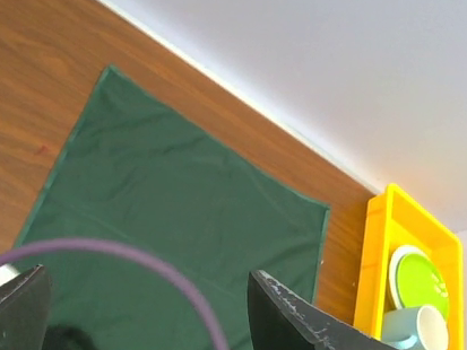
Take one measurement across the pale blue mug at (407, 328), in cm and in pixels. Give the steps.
True size ≈ 10.8 cm
Opposite edges: (382, 327), (448, 332)
Size in pixels = √((448 - 382)² + (332 - 327)²) = 66 px
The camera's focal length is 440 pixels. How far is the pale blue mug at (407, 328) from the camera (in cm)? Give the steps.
Distance from the camera = focal length × true size / size in pixels = 440 × 10.8 / 66 = 72.0 cm
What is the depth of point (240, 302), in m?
0.666
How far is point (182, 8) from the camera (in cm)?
71.9
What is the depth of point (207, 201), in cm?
69.5
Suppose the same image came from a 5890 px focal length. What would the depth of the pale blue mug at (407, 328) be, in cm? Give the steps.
Distance from the camera = focal length × true size / size in pixels = 5890 × 10.8 / 66 = 963.8 cm
